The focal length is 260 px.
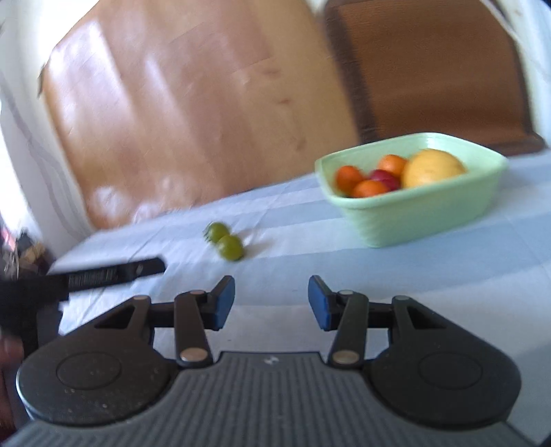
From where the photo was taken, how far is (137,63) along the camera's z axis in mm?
408

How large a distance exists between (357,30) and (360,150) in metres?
0.199

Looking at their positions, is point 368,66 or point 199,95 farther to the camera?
point 199,95

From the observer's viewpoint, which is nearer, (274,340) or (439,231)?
(274,340)

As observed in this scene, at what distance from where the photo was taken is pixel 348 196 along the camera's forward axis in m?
0.281

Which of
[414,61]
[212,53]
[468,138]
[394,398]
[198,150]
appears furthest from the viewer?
[198,150]

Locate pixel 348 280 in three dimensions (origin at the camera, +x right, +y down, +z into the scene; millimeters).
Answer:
(58, 43, 181)

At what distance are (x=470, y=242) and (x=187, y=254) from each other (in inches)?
12.01

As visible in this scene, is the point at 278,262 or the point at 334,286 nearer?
the point at 334,286

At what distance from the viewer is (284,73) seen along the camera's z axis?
375 mm

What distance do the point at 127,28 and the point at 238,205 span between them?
18.33 inches

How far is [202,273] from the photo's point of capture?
0.845 ft

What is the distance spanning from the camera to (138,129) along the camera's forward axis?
19.20 inches

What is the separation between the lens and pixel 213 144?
18.48 inches

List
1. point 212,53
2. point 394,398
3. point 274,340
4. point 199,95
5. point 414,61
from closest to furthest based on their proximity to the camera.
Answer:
1. point 394,398
2. point 274,340
3. point 414,61
4. point 212,53
5. point 199,95

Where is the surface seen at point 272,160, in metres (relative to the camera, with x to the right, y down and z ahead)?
(0.004, -0.114, 0.463)

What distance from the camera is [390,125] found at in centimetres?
36.4

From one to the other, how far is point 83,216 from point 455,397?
904 millimetres

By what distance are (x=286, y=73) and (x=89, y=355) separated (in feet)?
1.435

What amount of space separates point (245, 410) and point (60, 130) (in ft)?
2.792

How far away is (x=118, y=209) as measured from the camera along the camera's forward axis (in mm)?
599

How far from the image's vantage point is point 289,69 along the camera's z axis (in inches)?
14.55

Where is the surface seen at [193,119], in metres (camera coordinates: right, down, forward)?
(-0.150, -0.198, 0.453)
